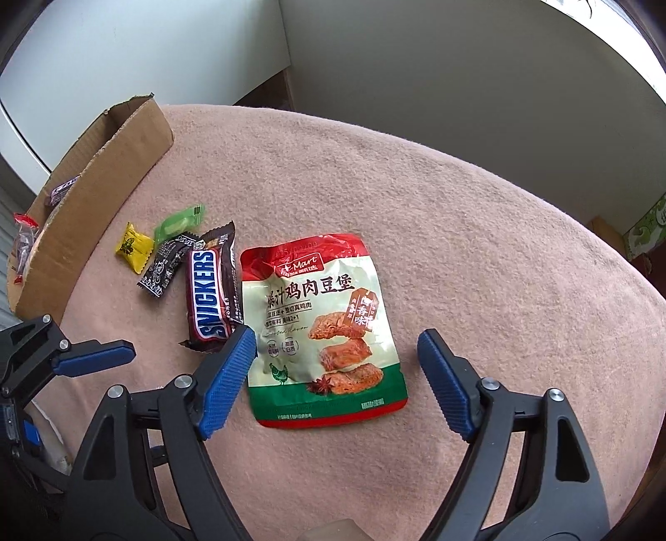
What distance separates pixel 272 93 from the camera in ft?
2.054

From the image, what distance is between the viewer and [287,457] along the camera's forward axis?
98 mm

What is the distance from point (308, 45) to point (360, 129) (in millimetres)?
534

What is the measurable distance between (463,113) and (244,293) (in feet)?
1.973

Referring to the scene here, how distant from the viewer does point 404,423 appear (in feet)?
0.338

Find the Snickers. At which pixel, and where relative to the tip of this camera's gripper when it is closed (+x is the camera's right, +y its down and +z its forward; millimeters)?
[212, 291], offset (-62, -23, -10)

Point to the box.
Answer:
(95, 199)

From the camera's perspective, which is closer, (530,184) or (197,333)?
(197,333)

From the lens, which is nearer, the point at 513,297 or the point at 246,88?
the point at 513,297

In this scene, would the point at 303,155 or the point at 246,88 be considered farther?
the point at 246,88

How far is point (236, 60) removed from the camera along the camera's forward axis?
40.4cm

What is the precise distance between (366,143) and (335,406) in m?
0.176

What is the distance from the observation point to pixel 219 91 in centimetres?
42.2

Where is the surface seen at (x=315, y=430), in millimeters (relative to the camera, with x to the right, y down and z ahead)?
(-9, 80, 105)

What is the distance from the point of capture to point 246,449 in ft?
0.328

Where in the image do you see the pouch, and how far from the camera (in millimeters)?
(322, 328), 114 millimeters

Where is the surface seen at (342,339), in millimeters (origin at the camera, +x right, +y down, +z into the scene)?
(4, 34, 113)

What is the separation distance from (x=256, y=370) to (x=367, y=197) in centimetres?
12.0

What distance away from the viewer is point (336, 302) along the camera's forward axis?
120 millimetres

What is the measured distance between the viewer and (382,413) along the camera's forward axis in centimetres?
10.5
